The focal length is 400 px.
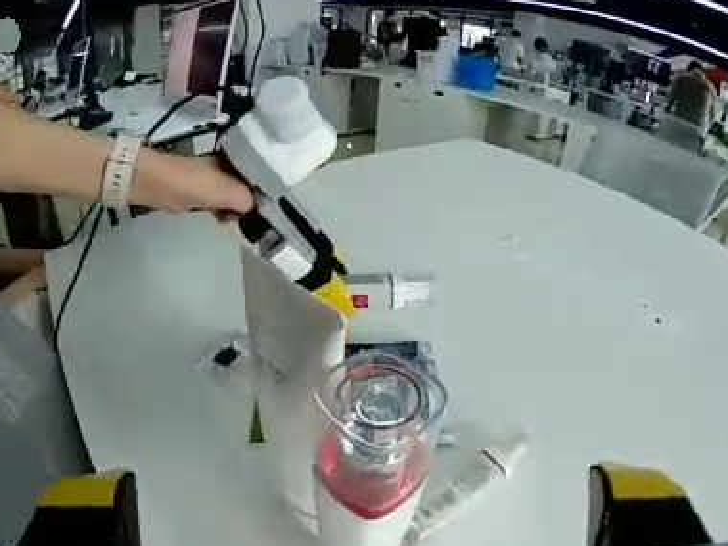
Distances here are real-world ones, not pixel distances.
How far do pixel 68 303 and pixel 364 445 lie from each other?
465 mm

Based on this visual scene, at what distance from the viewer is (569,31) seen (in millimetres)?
3992

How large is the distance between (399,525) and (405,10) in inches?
236.17

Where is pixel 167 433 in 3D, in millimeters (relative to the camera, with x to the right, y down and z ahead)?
(-157, 127, 276)

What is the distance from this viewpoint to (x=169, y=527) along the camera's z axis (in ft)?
0.687

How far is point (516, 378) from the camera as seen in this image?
0.350 meters

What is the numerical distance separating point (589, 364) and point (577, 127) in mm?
2170

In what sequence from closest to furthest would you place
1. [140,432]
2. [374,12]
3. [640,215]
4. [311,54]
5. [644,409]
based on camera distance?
[140,432]
[644,409]
[640,215]
[311,54]
[374,12]

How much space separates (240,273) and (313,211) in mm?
202

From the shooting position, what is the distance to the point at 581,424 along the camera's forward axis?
30.1 centimetres

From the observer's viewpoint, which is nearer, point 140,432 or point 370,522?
point 370,522

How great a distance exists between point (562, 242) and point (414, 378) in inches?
22.50

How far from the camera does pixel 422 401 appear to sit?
12.3 centimetres

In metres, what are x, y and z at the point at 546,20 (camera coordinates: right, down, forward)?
(2.355, -3.319, 4.097)

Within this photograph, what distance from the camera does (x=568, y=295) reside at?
474mm

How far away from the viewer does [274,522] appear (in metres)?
0.225

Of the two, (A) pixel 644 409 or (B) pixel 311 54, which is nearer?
(A) pixel 644 409

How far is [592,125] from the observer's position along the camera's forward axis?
206.5 centimetres

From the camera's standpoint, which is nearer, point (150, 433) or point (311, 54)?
point (150, 433)

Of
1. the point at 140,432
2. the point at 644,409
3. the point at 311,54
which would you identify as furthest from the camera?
the point at 311,54

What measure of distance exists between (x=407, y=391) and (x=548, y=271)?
1.525 feet

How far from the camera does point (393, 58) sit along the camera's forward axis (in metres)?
3.968

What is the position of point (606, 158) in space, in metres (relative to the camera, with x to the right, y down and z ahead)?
(0.732, -0.358, 1.032)
